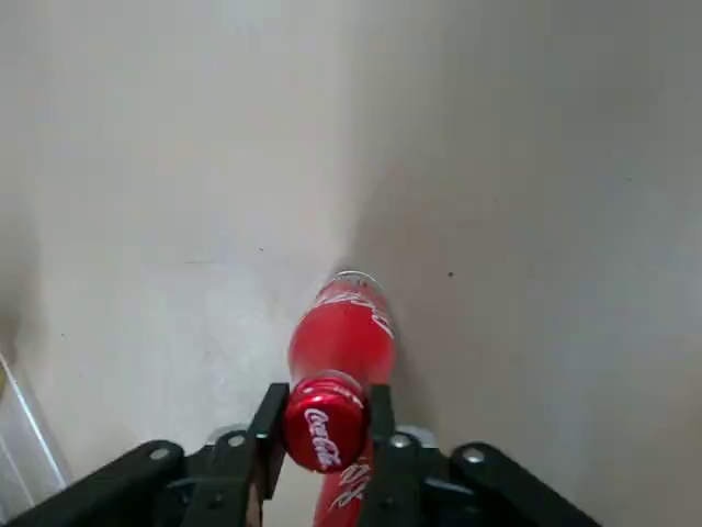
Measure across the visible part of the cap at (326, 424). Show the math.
True span ≈ 3.0 cm
Edge pixels: (326, 376), (326, 472)
Apparent span = 472 − 376 = 96 px
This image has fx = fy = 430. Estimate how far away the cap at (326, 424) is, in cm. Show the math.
Distance from the camera = focal length × true span / apparent span = 430 × 3.0 / 96 = 13.4 cm
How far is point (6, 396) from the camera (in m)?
0.34
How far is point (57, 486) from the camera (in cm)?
34.7
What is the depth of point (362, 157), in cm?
30.1
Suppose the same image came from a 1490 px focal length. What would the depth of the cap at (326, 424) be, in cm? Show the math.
Distance from the camera = focal length × true span / apparent span = 1490 × 3.0 / 96 = 46.6 cm
